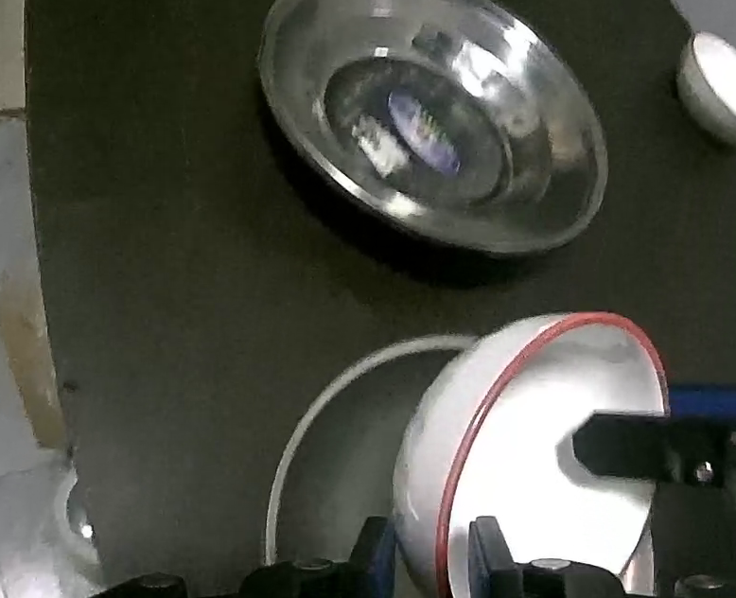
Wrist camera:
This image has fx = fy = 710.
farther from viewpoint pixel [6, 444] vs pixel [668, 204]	Pixel [6, 444]
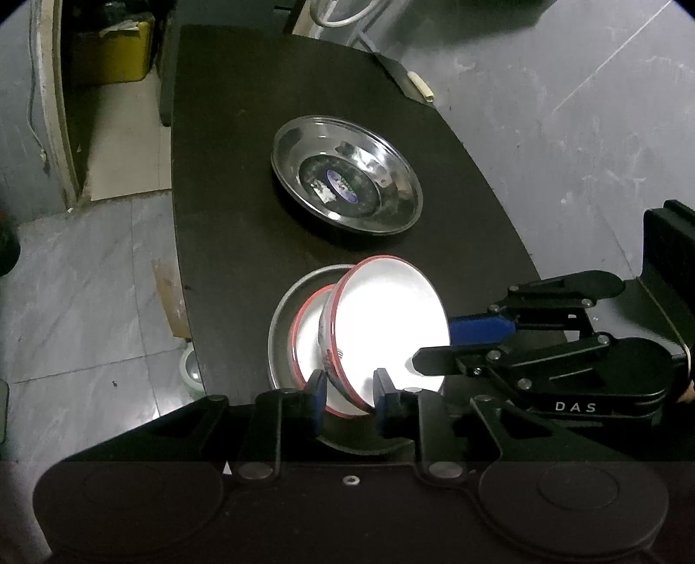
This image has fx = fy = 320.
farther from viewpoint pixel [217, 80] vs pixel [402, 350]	Pixel [217, 80]
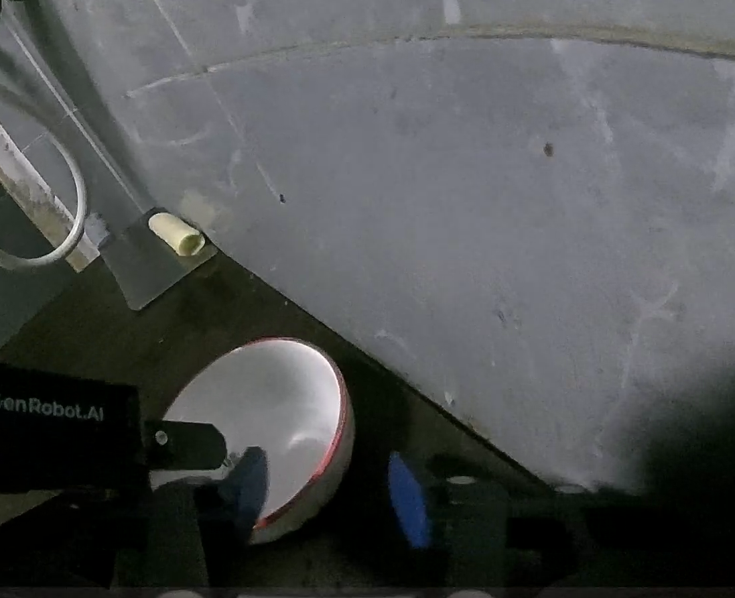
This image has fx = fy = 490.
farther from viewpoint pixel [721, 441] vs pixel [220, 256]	Pixel [220, 256]
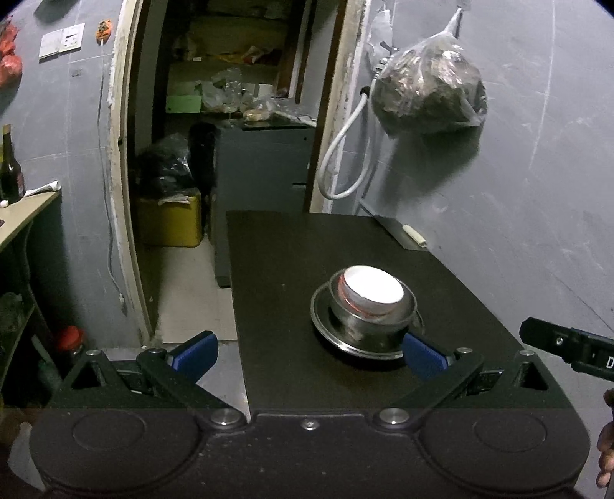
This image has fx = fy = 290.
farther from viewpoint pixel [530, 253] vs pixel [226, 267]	Pixel [226, 267]
